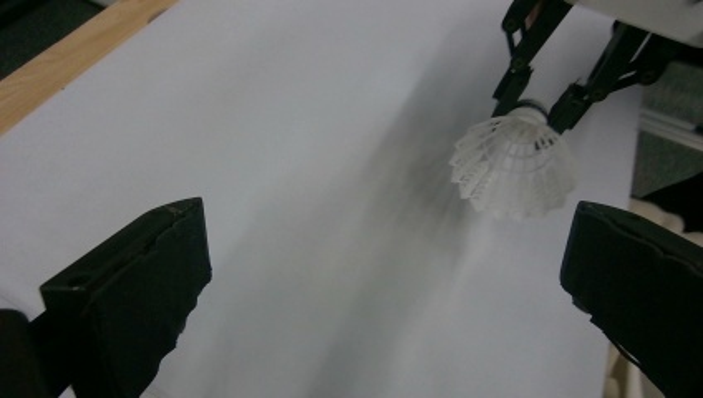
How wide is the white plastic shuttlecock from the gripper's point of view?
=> approximately 64 mm
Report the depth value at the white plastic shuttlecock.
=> approximately 220 mm
